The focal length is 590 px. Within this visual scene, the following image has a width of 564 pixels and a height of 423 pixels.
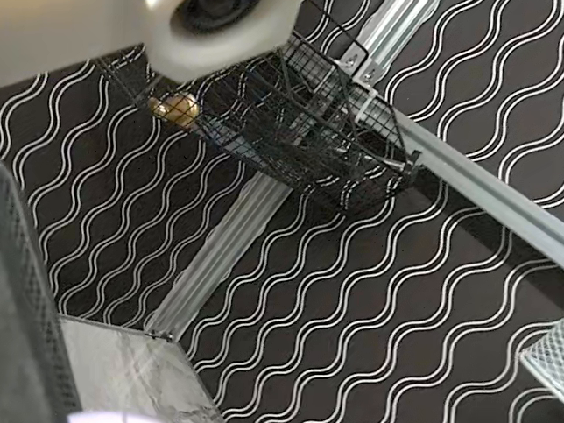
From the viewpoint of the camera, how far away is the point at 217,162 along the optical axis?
782 millimetres

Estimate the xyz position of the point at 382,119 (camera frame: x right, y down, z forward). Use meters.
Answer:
(0.104, -0.100, 0.767)

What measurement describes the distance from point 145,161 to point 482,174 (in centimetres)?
35.5

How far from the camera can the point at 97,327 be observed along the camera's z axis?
0.715 metres

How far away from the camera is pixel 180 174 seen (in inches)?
29.64

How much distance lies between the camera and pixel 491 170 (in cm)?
71.9

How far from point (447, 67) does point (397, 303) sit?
0.860 ft

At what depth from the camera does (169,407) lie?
27.30 inches

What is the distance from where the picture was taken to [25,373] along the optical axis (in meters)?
0.070

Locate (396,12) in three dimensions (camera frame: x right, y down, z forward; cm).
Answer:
(12.1, -22.1, 79.1)

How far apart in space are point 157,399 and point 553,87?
521 mm

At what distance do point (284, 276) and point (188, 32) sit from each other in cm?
70.0

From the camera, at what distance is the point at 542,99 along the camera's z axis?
71.4cm

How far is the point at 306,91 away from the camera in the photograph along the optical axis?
77.4cm

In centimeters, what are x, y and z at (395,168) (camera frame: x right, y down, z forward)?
(10.5, -4.0, 67.5)

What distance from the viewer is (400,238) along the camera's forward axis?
2.465 feet

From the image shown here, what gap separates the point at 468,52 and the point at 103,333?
0.524m
